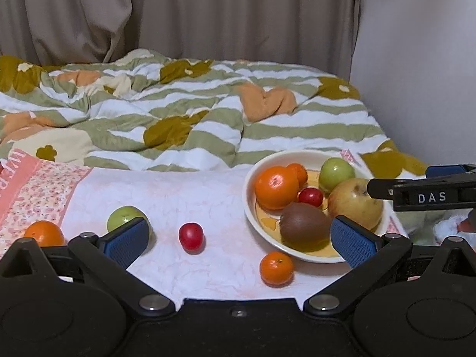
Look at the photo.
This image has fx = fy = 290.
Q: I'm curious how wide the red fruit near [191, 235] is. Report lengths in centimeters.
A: 3 centimeters
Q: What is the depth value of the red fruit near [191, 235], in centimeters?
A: 32 centimeters
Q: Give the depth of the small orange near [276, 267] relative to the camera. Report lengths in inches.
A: 11 inches
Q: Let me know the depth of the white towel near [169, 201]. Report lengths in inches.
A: 15 inches
